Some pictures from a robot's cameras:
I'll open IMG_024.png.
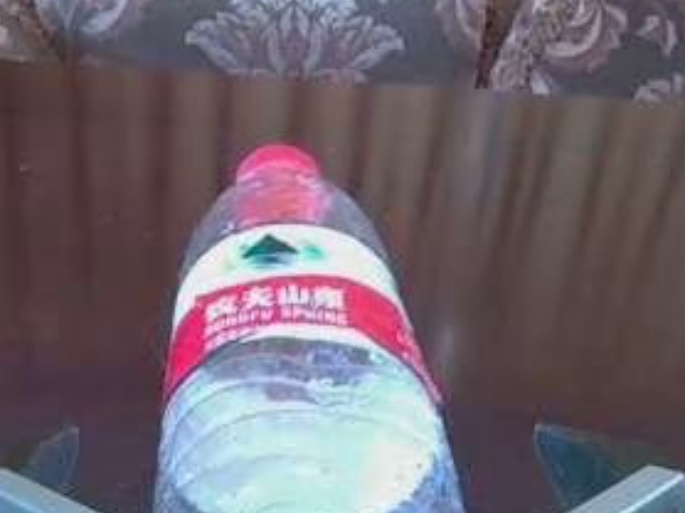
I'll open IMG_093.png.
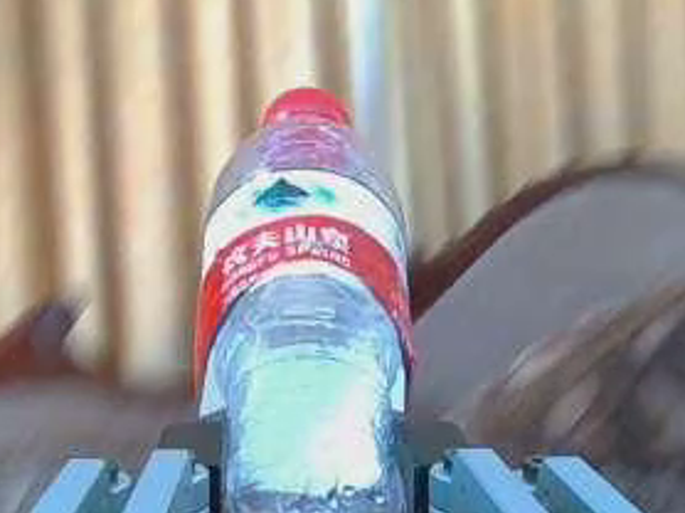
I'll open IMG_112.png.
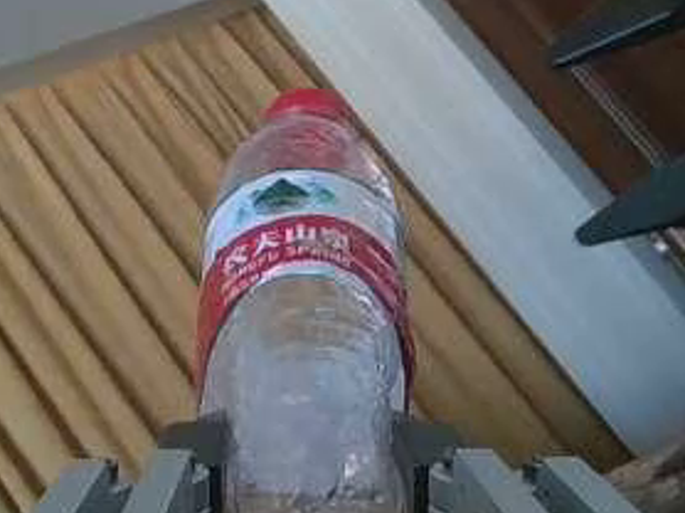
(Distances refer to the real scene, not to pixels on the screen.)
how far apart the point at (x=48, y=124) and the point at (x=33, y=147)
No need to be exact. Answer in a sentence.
The Euclidean distance from the point at (x=48, y=124) to the point at (x=33, y=147) measures 94 mm.
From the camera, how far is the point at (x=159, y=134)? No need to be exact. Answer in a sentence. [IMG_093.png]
The point at (x=159, y=134) lies at roughly 1847 mm from the camera.
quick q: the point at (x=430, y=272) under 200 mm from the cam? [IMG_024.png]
No
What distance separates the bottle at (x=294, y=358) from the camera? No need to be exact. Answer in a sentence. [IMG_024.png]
In camera coordinates, the bottle at (x=294, y=358) has a depth of 219 mm.
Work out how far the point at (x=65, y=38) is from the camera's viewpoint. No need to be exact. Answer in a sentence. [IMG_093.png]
The distance between the lens and the point at (x=65, y=38) is 1839 mm.
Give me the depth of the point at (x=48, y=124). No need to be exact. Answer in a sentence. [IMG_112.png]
The camera sees the point at (x=48, y=124) at a depth of 2766 mm.
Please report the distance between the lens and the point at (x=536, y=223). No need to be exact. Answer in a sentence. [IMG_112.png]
The distance from the camera to the point at (x=536, y=223) is 2472 mm.
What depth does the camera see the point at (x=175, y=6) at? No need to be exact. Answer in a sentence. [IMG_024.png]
The range from the camera to the point at (x=175, y=6) is 1380 mm.
